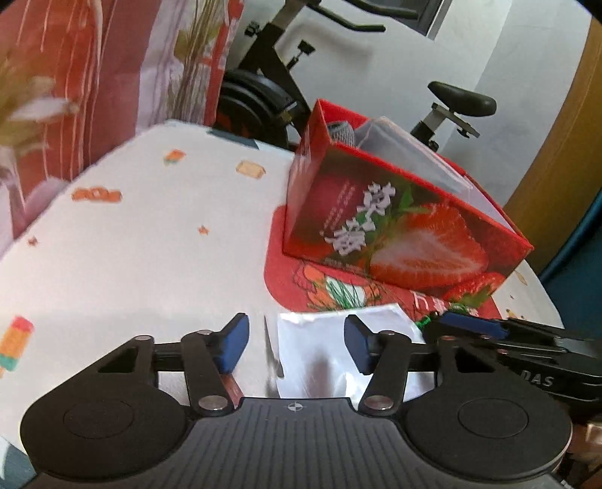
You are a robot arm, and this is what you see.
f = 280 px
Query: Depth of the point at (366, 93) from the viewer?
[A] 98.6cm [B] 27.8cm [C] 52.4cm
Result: A
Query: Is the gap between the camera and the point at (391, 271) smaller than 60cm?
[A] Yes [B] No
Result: A
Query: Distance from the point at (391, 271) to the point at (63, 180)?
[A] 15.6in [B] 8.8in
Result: A
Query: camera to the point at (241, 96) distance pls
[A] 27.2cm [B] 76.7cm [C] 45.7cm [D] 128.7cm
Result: B
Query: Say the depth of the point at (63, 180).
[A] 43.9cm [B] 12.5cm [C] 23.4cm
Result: C
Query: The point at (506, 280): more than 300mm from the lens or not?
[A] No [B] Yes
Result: B
